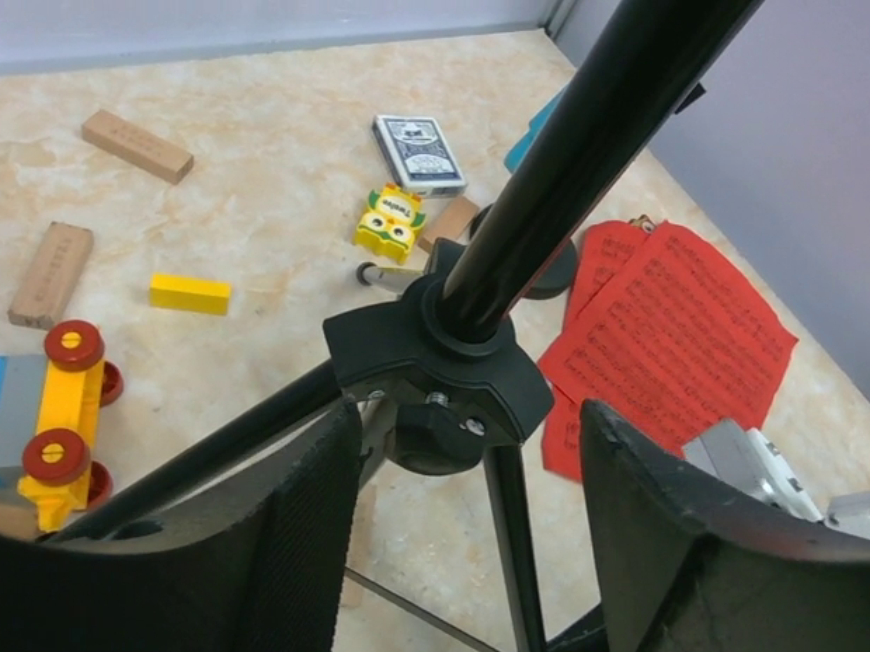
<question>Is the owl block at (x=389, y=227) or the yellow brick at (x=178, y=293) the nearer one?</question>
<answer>the yellow brick</answer>
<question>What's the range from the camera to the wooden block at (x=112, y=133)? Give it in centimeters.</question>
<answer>45.6cm</answer>
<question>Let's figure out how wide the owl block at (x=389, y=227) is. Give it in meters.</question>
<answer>0.048m</answer>
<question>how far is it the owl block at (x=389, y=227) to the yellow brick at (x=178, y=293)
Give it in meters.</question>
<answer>0.177m</answer>
